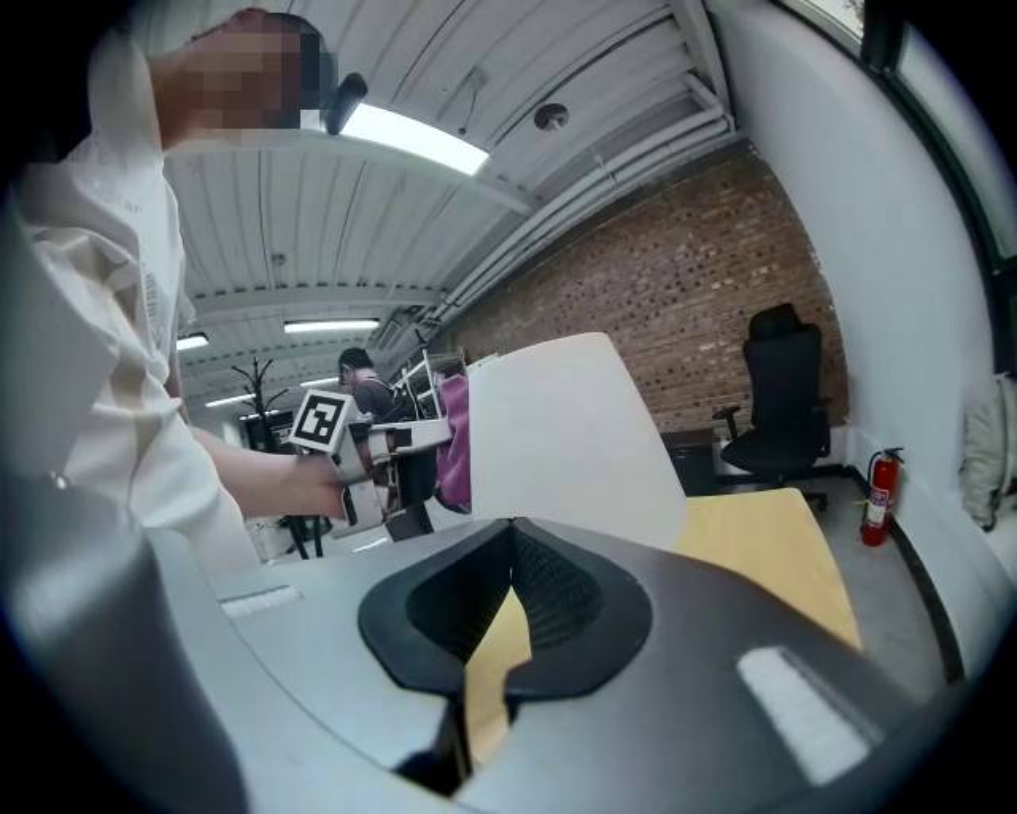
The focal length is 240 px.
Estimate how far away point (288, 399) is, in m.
3.889
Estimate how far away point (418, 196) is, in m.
1.570
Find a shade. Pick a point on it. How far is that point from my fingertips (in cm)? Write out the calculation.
Where the fingertips would meet: at (497, 511), depth ≈ 10.7 cm
Shade: at (556, 431), depth ≈ 16.3 cm
Ahead = object depth - fingertip depth = 16.3 - 10.7 = 5.6 cm
Right of the fingertips ≈ 3.8 cm
Down from the fingertips ≈ -3.0 cm
Distance = sqrt(ahead^2 + right^2 + down^2) = sqrt(5.6^2 + 3.8^2 + (-3.0)^2) = 7.4 cm
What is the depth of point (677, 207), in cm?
133.9
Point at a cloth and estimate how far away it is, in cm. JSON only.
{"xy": [453, 444], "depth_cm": 25.1}
